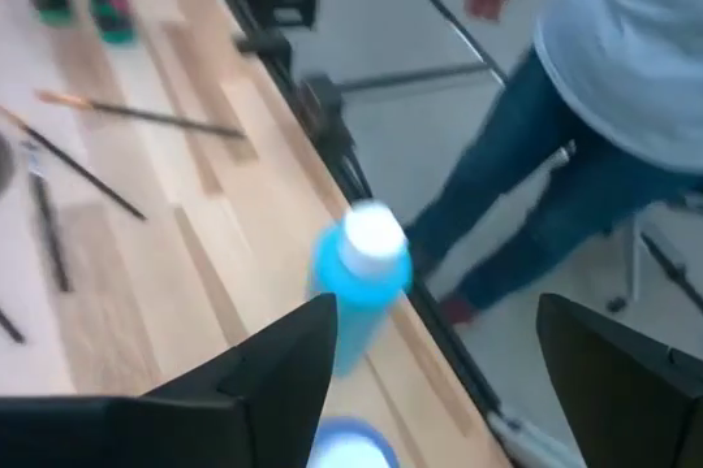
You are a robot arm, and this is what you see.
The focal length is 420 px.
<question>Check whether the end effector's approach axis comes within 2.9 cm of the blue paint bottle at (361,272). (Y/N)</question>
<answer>N.</answer>
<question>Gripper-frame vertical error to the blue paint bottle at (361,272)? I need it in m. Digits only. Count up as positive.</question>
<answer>-0.027</answer>
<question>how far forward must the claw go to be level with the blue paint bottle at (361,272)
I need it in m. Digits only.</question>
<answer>0.082</answer>
